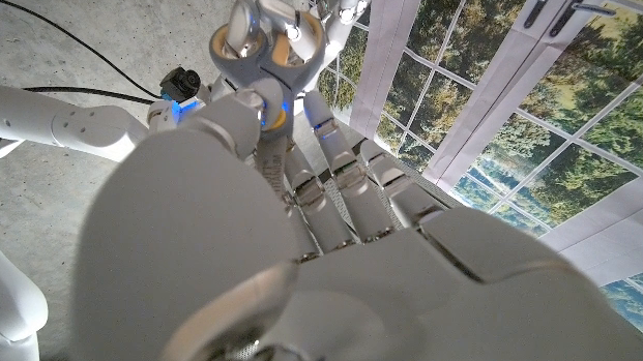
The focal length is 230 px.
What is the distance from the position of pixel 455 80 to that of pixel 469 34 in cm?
9.7

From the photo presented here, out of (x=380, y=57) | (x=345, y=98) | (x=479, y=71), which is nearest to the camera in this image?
(x=479, y=71)

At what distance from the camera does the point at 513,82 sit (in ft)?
1.754

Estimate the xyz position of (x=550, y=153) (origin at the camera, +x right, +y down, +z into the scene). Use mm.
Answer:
(515, -55, 540)

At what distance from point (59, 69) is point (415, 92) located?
3.145ft

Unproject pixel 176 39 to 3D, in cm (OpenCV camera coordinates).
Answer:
(-45.1, -40.2, 71.0)

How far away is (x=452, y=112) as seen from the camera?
2.166 feet

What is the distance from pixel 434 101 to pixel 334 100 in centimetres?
48.9

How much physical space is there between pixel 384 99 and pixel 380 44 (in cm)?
15.9

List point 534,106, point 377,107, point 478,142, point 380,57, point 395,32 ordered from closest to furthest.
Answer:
point 534,106
point 478,142
point 395,32
point 380,57
point 377,107

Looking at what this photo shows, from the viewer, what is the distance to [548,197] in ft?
1.899

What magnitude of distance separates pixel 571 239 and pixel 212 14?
1.164 metres

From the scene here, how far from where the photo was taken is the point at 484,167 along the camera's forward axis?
0.654 metres

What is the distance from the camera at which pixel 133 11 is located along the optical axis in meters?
0.607

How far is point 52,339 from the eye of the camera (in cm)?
90.5

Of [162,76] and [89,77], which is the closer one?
[89,77]

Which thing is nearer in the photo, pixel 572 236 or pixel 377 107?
pixel 572 236

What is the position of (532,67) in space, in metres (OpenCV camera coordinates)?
(0.439, -0.216, 0.501)

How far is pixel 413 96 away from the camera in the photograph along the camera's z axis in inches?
28.92

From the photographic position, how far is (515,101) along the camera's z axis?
0.547 m

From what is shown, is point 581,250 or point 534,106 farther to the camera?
point 581,250

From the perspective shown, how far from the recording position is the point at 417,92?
2.359ft

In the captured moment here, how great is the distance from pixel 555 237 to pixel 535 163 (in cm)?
19.3
